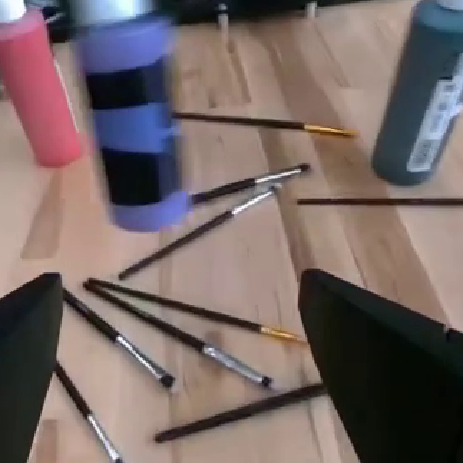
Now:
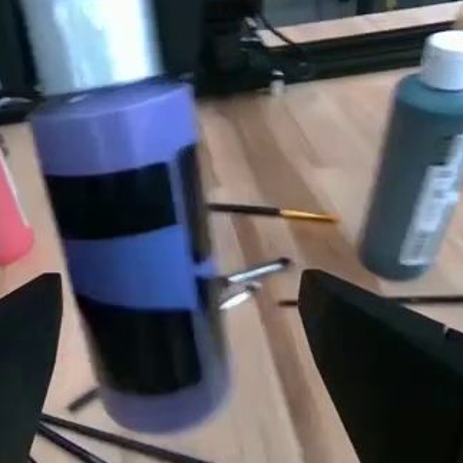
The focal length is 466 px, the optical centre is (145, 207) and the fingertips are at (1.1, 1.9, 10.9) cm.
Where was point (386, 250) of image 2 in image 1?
[395, 159]
